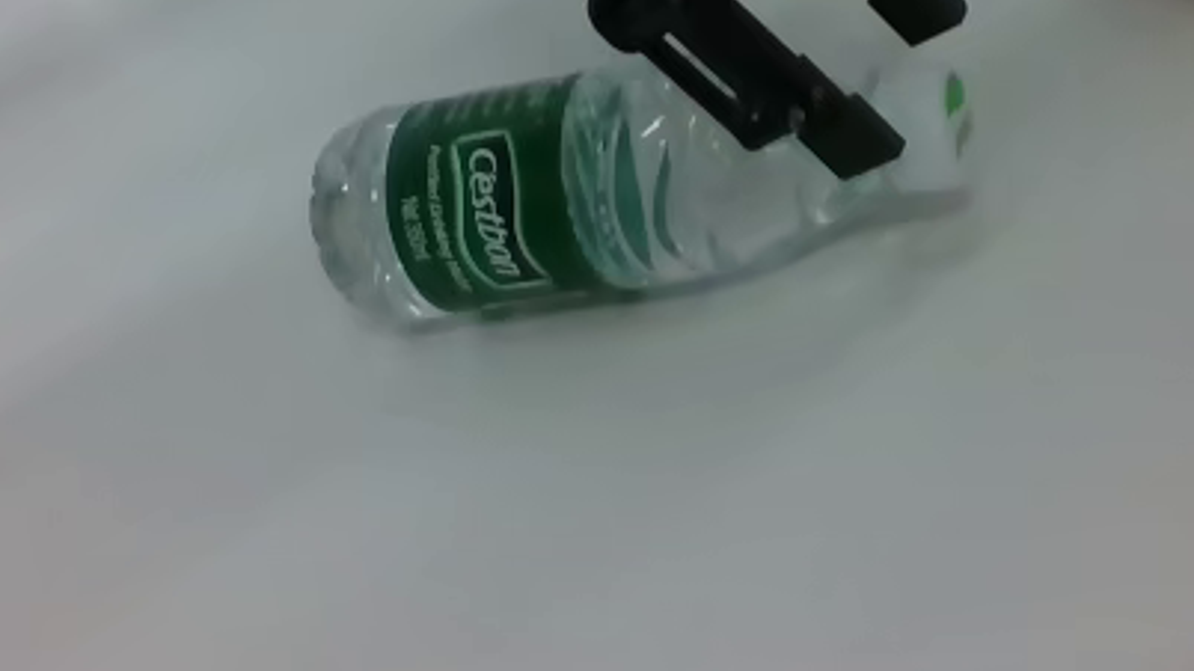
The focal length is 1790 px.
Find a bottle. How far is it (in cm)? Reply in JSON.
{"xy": [592, 215], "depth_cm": 45.0}
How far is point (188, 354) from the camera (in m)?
0.549
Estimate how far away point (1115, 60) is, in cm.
49.1
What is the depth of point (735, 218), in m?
0.454
